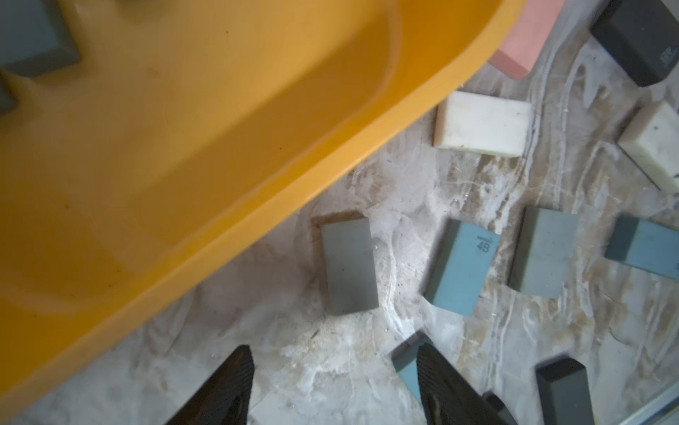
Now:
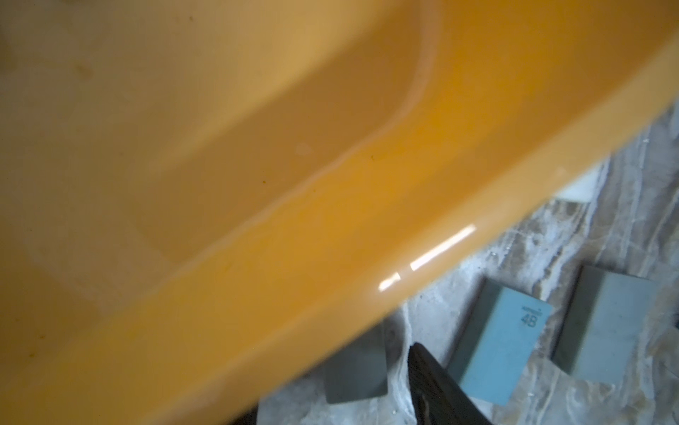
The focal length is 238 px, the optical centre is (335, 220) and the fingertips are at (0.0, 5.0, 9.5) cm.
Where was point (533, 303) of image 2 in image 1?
[485, 233]
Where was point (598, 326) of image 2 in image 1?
[537, 251]
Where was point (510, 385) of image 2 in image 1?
[472, 299]
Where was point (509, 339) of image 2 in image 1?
[469, 263]
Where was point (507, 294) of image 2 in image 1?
[465, 226]
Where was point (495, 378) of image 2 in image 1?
[461, 295]
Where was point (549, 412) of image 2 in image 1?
[510, 329]
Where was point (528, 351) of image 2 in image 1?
[485, 272]
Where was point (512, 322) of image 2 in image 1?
[470, 249]
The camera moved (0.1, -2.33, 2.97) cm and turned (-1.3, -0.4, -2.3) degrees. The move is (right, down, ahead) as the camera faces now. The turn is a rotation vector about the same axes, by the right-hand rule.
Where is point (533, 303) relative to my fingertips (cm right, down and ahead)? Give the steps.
Match in image 1: (485, 233)
Lens distortion: small
Without the rotation = (485, 233) rotated by (1.3, 0.4, 2.3) degrees = (487, 234)
Shift in y = 234 - 303 = -69 px
Pixels from centre = 234 - 220 = 14 px
Depth = (focal length * move down - pixels from centre * move ahead) / shift = (238 * (-2.33) - 14 * 2.97) / (-69) = (-554.54 - 41.58) / (-69) = -596.12 / (-69) = 8.6 cm
Right of the camera: about 7.2 cm
Down from the camera: about 2.8 cm
From the fingertips = (right, down, depth) - fingertips = (7.2, 2.8, 8.6) - (0.0, 5.0, 9.5) = (7.2, -2.2, -0.9) cm
Between the fingers? no
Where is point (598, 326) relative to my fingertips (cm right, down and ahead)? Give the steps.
Match in image 1: (537, 251)
Lens distortion: small
Without the rotation = (537, 251) rotated by (1.3, 0.4, 2.3) degrees = (538, 254)
Shift in y = 254 - 326 = -72 px
Pixels from centre = 254 - 220 = 34 px
Depth = (focal length * move down - pixels from centre * move ahead) / shift = (238 * (-2.33) - 34 * 2.97) / (-72) = (-554.54 - 100.98) / (-72) = -655.52 / (-72) = 9.1 cm
Right of the camera: about 10.1 cm
Down from the camera: about 3.7 cm
From the fingertips = (right, down, depth) - fingertips = (10.1, 3.7, 9.1) - (0.0, 5.0, 9.5) = (10.1, -1.3, -0.4) cm
Between the fingers? no
